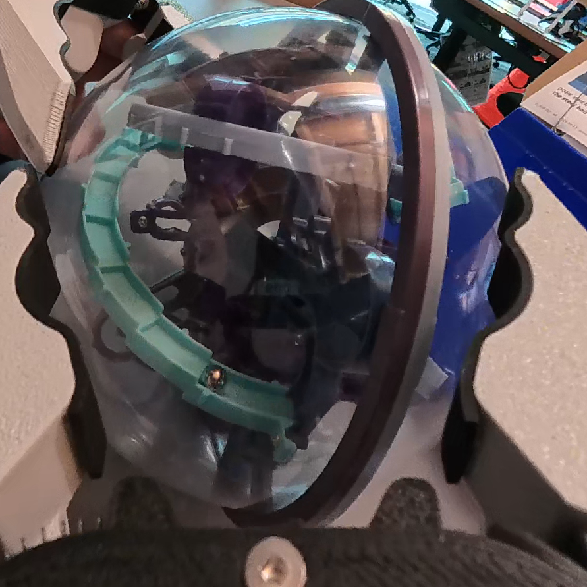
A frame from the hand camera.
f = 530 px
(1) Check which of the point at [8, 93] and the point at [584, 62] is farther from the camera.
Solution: the point at [584, 62]
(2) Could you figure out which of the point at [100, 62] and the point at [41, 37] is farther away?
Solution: the point at [100, 62]
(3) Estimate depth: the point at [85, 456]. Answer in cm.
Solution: 7.8 cm
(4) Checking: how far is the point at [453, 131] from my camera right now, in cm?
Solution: 12.9 cm
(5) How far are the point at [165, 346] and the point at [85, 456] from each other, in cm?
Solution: 4.5 cm
